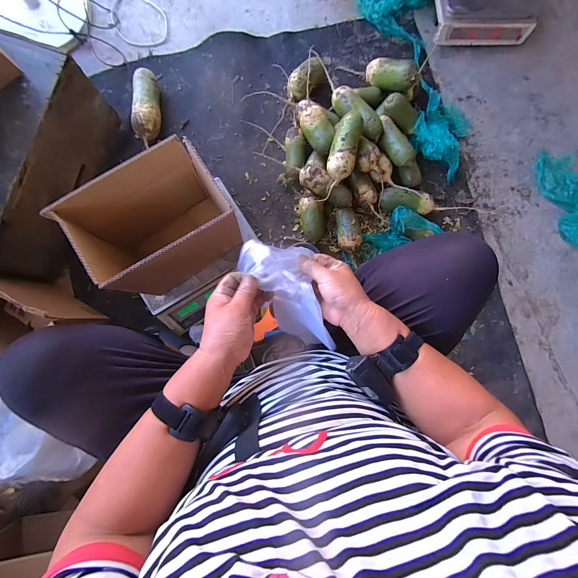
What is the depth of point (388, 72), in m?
0.764
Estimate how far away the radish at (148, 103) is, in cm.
79.4
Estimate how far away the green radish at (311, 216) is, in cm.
81.1
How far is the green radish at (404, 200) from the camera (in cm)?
82.0
